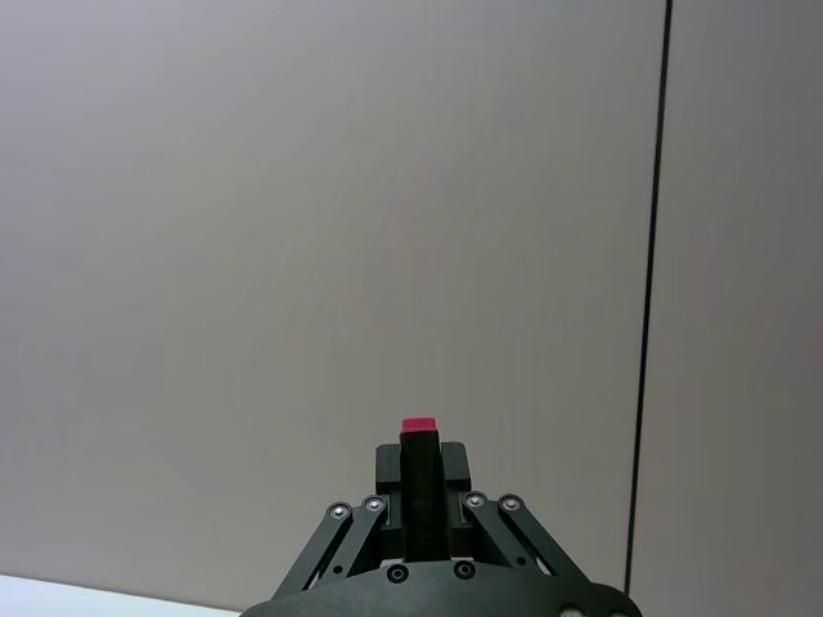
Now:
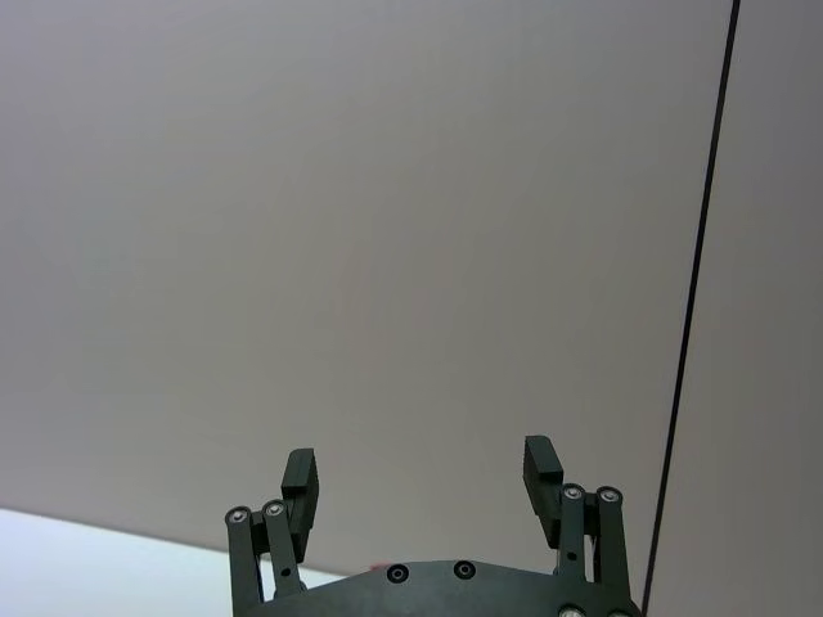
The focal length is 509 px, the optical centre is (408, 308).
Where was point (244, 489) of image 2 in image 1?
[250, 552]
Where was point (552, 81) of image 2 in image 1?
[502, 178]
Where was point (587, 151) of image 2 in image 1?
[538, 240]
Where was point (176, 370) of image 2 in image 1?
[179, 448]
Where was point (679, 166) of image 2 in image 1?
[624, 252]
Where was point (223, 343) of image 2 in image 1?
[220, 423]
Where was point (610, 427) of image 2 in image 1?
[579, 488]
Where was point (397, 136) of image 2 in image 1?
[364, 232]
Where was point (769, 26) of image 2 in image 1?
[694, 125]
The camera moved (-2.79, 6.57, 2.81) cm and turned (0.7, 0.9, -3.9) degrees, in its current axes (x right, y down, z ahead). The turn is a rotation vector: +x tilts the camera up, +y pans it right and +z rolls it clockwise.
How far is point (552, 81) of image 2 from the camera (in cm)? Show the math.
Match in image 1: (502, 178)
Lens distortion: small
Without the rotation = (502, 178) rotated by (-0.7, -0.9, 3.9) degrees = (502, 191)
Parallax in y = 191 - 81 = 110 px
Pixels from centre = 191 - 308 = -117 px
Depth = (focal length * move down - pixels from centre * move ahead) / parallax = (509 * 6.57 - (-117) * 2.81) / 110 = (3344.13 - (-328.77)) / 110 = 3672.9 / 110 = 33.4 cm
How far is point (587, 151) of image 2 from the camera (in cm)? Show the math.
Match in image 1: (538, 240)
Lens distortion: small
Without the rotation = (538, 240) rotated by (-0.7, -0.9, 3.9) degrees = (533, 255)
Parallax in y = 255 - 151 = 104 px
Pixels from centre = 255 - 308 = -53 px
Depth = (focal length * move down - pixels from centre * move ahead) / parallax = (509 * 6.57 - (-53) * 2.81) / 104 = (3344.13 - (-148.93)) / 104 = 3493.06 / 104 = 33.6 cm
